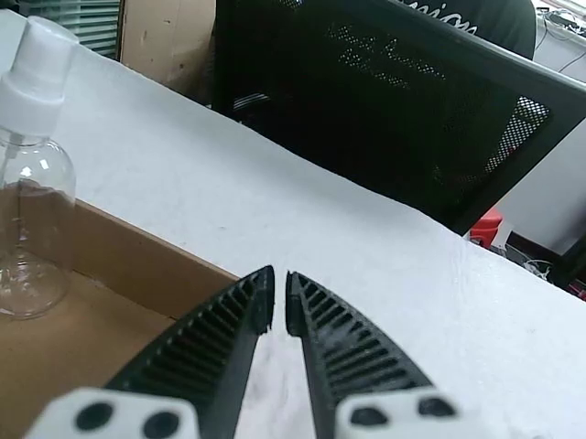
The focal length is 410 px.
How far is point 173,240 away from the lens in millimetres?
290

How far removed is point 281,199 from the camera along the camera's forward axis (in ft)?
1.22

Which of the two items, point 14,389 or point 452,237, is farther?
point 452,237

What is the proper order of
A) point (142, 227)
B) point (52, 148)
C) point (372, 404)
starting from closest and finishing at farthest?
point (372, 404) → point (52, 148) → point (142, 227)

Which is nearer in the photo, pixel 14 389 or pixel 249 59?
pixel 14 389

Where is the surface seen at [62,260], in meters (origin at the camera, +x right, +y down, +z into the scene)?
(-0.126, 0.021, 0.218)

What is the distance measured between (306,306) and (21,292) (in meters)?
0.17

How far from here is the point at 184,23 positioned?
0.96 m

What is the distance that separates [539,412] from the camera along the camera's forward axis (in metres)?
0.27

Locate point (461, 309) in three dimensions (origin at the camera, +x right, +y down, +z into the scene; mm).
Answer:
(127, 72, 331)

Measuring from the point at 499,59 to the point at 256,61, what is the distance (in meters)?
0.29

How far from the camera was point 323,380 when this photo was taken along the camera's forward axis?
0.09 meters

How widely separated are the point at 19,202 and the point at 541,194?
4.808 feet

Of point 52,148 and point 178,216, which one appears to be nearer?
point 52,148

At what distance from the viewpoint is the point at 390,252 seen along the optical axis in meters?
0.36

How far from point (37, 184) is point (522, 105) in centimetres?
39.6

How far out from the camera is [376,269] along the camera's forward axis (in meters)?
0.34

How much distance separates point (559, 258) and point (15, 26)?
1.42 m

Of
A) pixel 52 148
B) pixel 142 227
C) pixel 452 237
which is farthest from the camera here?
pixel 452 237

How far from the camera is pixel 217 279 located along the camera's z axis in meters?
0.21

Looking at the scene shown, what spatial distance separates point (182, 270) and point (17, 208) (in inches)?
3.02

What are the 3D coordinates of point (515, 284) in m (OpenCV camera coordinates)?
(0.199, 0.060, 0.385)

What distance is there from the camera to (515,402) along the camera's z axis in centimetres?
27.4
